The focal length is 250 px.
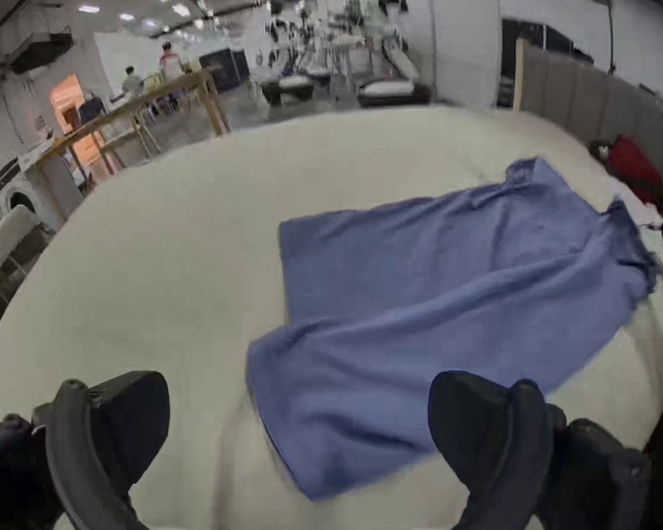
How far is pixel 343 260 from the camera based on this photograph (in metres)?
0.312

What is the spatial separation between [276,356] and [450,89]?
3.454 m

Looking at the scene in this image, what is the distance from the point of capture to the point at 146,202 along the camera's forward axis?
1.681ft

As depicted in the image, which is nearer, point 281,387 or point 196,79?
point 281,387

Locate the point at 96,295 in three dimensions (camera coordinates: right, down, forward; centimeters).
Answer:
(-39.5, 5.9, 30.0)

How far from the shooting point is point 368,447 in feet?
0.548

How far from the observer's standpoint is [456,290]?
264mm

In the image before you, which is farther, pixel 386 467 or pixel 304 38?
pixel 304 38

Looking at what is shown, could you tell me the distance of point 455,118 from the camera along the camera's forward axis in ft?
2.420

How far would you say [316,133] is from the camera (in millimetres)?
679

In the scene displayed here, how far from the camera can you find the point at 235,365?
0.740 feet

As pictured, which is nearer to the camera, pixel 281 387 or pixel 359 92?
pixel 281 387

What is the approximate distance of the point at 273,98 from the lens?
9.438ft

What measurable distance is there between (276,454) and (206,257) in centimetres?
28.2

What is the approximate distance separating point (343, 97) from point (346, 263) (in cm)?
352.4

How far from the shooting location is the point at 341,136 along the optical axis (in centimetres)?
63.5

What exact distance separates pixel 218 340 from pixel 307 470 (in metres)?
0.160

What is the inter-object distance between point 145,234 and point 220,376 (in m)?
0.367

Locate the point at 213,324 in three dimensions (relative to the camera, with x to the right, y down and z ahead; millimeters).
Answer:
(-132, 69, 260)

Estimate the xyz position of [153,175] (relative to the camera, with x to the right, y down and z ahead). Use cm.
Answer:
(-56.7, -28.9, 64.2)

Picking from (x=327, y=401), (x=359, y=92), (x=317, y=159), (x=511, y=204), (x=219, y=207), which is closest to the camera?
(x=327, y=401)

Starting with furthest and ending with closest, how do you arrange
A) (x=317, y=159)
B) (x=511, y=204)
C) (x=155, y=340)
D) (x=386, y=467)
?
(x=317, y=159) → (x=511, y=204) → (x=155, y=340) → (x=386, y=467)

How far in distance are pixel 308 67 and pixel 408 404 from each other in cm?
499.6
